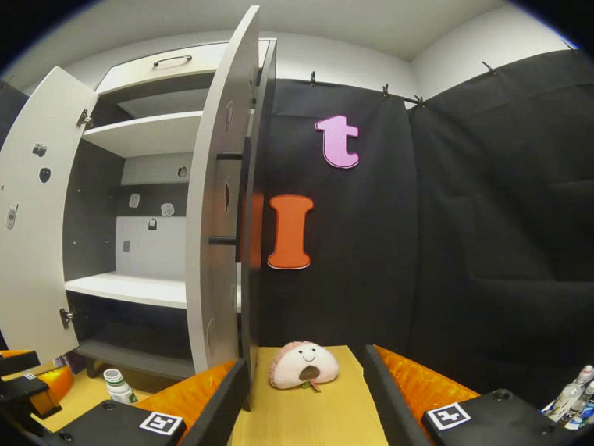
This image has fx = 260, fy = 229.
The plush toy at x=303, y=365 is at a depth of 59.6 centimeters.
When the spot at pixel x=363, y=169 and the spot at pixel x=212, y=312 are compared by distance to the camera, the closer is the spot at pixel x=212, y=312.
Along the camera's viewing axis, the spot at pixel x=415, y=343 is 87.8 centimeters out.
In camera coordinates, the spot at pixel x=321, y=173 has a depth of 100.3 centimeters.
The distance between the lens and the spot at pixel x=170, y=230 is 74.9 centimeters.
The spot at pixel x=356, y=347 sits 90.0 centimeters from the camera.
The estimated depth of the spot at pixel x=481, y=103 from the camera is 77.2 centimeters.
